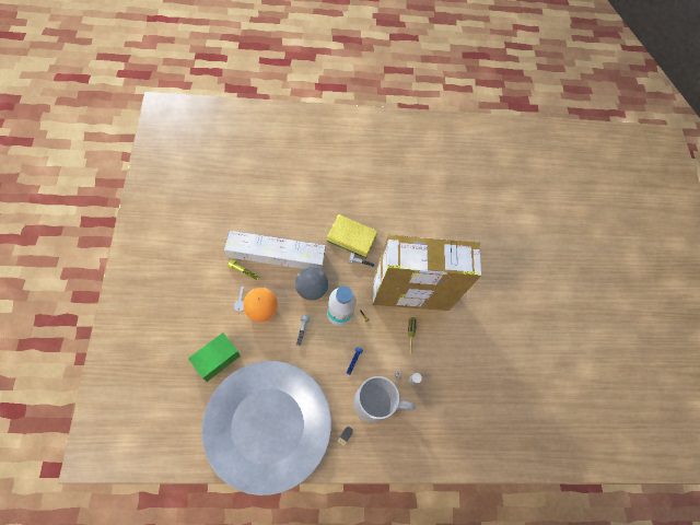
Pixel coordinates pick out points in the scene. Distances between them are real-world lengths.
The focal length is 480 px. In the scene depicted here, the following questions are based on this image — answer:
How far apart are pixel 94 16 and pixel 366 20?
1355mm

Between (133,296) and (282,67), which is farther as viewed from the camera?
(282,67)

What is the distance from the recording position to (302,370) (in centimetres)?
91.1

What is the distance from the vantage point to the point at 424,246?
834mm

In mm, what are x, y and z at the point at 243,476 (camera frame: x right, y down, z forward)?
(-186, 373, 837)

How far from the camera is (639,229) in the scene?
112.9 centimetres

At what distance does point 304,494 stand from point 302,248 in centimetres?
102.0

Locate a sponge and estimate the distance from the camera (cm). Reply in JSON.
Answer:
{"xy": [352, 236], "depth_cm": 102.5}

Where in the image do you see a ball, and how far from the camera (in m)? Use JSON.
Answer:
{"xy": [311, 283], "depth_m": 0.934}

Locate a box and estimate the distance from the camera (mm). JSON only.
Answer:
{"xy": [424, 272], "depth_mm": 823}

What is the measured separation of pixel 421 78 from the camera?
2.389 m

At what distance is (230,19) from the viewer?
7.978ft

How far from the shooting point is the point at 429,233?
3.525 feet

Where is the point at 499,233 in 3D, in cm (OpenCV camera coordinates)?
(33.9, -6.6, 109.1)

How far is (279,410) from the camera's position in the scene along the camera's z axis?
894 millimetres

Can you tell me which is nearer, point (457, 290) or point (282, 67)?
point (457, 290)

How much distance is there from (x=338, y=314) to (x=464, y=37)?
2159mm

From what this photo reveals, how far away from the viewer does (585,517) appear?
1659 millimetres

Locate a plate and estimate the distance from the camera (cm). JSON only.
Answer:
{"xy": [266, 428], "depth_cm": 88.0}

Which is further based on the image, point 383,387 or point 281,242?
point 281,242

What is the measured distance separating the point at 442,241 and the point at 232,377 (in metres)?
0.461
